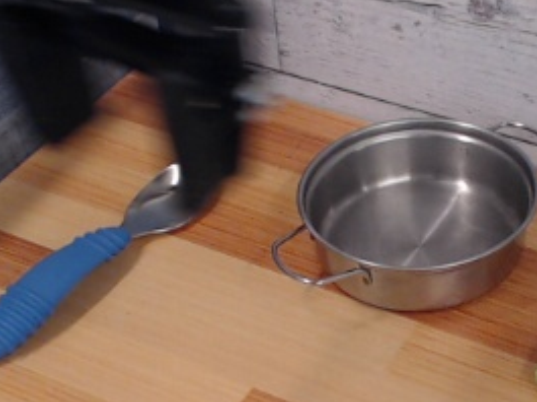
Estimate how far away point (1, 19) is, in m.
0.34
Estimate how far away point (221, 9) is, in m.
0.31
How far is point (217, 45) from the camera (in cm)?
31.7
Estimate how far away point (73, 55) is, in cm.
36.8
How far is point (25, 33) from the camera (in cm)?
34.8
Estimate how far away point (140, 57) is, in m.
0.33
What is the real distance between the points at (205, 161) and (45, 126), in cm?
6.8
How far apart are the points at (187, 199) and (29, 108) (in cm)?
6.1
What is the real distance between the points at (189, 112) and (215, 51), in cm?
1.7
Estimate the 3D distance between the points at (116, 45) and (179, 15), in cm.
3.6
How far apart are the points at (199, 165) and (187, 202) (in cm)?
1.8
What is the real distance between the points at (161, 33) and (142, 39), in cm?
0.5
